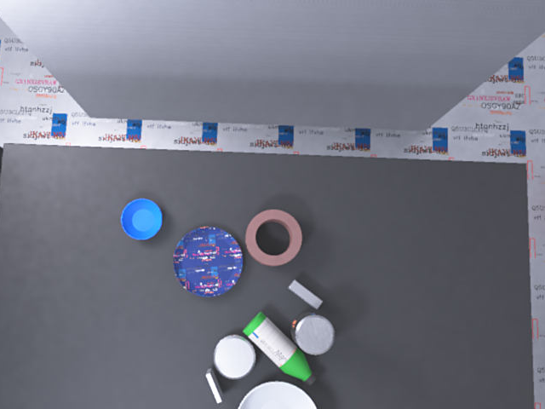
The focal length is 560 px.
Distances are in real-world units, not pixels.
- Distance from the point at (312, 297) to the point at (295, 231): 14.1 centimetres
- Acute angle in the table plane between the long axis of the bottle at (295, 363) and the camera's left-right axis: 44 deg
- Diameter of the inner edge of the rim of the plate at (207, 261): 14.4 centimetres
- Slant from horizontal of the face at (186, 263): 1 deg
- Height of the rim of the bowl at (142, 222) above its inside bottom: 2.0 centimetres
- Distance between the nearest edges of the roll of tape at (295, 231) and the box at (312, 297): 3.9 centimetres
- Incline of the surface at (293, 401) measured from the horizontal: 31 deg
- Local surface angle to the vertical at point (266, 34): 0 deg
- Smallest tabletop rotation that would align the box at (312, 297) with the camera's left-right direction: 37 deg
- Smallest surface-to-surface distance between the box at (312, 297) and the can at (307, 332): 0.9 centimetres
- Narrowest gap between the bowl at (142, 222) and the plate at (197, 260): 5.1 centimetres
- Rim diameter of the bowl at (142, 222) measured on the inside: 8.4 centimetres
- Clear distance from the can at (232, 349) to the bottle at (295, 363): 0.7 centimetres
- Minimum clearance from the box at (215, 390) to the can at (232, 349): 1.1 centimetres
